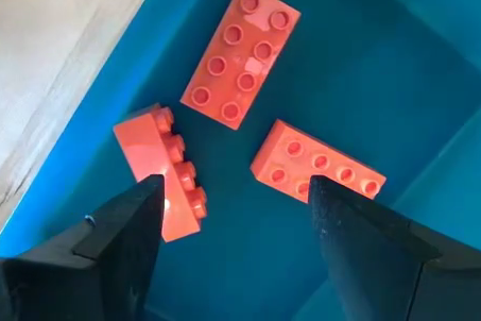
The lateral and vertical move bringing the gripper in line with the orange brick at pixel (259, 19) is 0.012 m right and 0.050 m up.
Relative to the gripper, the smaller orange block at pixel (153, 147) is on the left.
The axial distance from the jaws to the orange brick at pixel (259, 19) is 0.072 m.
The photo places the smaller orange block at pixel (153, 147) at a depth of 0.163 m.
